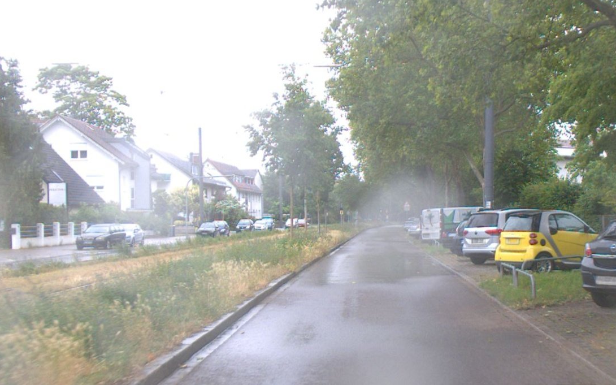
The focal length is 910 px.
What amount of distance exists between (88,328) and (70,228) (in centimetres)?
5544

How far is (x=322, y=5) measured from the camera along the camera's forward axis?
1967cm

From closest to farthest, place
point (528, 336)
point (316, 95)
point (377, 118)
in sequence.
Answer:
point (528, 336), point (316, 95), point (377, 118)

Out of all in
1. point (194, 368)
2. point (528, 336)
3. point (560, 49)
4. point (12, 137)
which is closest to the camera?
point (194, 368)

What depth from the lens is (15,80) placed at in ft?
195

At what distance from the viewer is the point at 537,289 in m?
15.0

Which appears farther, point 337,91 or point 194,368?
point 337,91

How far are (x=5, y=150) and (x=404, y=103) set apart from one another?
23.4 m

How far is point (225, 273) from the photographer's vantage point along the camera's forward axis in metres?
17.8

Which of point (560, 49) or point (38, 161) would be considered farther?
point (38, 161)

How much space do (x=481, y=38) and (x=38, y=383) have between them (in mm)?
16550

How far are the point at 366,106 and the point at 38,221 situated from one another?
22.9 metres

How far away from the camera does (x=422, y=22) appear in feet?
70.4

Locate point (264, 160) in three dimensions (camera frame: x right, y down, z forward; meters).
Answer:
(-1.58, -1.13, 33.82)

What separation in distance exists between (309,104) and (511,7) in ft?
41.8

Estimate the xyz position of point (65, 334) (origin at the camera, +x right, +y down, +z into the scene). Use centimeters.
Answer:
(-233, 131, 899)

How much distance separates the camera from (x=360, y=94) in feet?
159

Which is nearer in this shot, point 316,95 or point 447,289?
point 447,289

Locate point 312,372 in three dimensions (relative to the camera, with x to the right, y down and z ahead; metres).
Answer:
(0.04, 1.66, 8.80)

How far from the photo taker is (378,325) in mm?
12467

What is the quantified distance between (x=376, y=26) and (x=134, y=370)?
13380 mm

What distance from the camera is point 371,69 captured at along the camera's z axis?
145ft

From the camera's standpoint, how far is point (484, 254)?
89.3 feet
